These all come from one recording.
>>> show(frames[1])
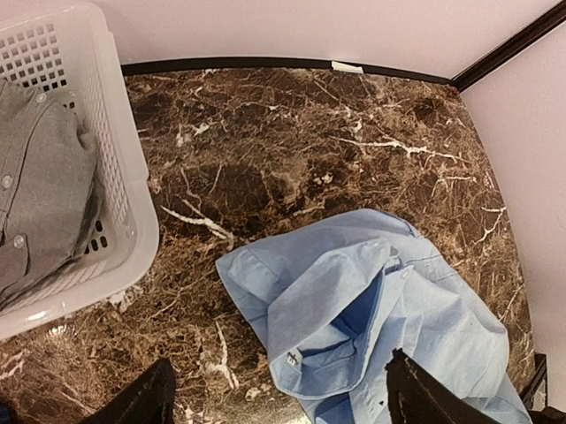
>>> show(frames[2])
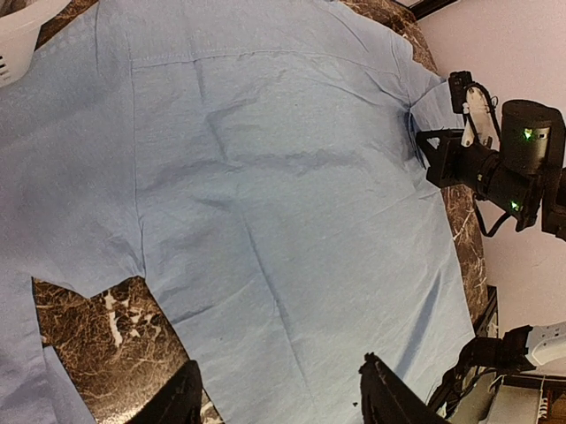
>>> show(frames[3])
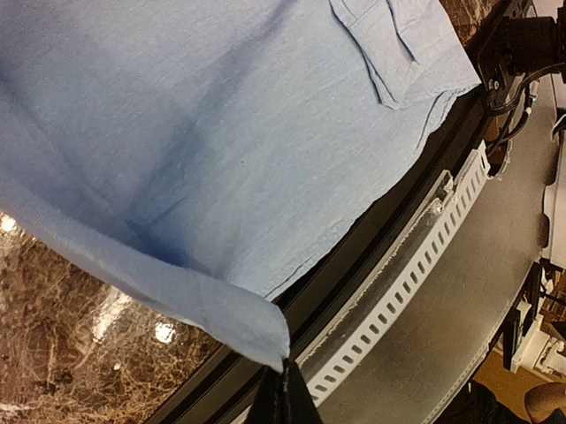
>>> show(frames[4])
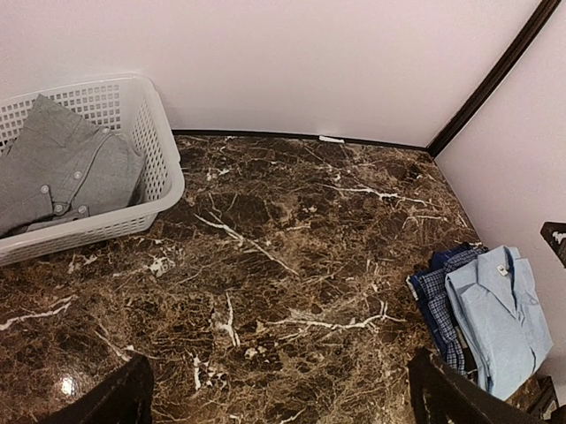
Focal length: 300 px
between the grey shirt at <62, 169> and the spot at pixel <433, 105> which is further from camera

The spot at pixel <433, 105>.

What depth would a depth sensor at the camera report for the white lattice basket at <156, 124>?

36.0 centimeters.

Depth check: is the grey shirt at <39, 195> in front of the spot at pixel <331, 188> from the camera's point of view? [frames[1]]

Yes.

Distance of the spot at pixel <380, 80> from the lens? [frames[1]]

46.4 centimeters.

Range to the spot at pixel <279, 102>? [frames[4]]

55.1 centimeters.

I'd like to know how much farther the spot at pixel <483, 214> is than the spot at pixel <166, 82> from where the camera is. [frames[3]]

16.0 centimeters.

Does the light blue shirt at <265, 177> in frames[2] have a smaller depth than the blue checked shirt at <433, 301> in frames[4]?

Yes.

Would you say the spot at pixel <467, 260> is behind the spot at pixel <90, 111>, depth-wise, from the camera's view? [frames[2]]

Yes.

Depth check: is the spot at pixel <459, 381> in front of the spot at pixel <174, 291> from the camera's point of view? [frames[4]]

Yes.

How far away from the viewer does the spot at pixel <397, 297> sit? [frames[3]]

22.8 centimeters.

